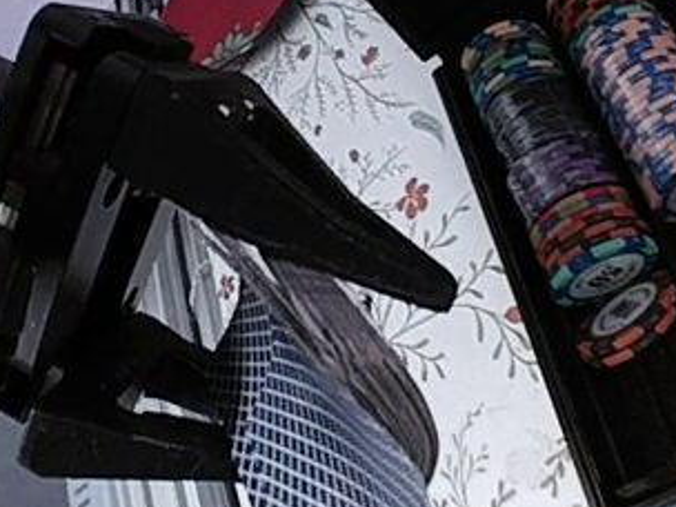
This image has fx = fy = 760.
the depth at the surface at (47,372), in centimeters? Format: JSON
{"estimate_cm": 16.6}
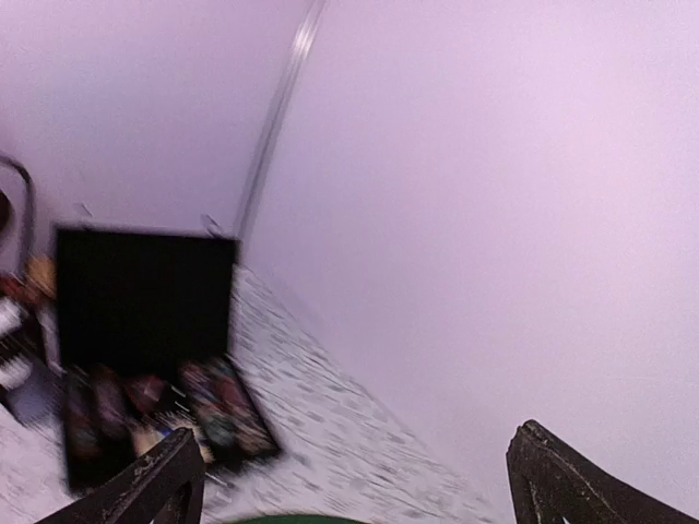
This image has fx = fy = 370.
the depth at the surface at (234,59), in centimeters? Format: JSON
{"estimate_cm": 73.0}
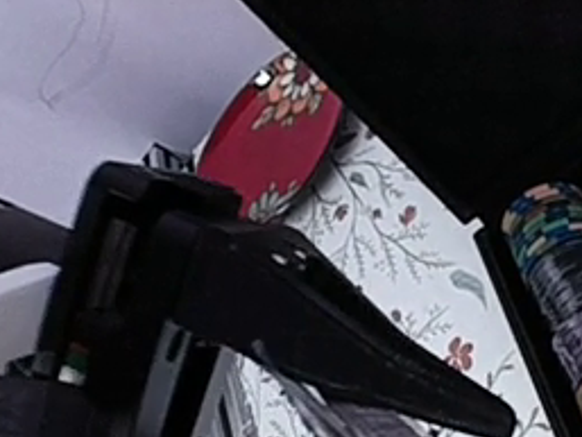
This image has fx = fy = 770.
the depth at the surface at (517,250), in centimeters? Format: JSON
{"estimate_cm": 30.1}
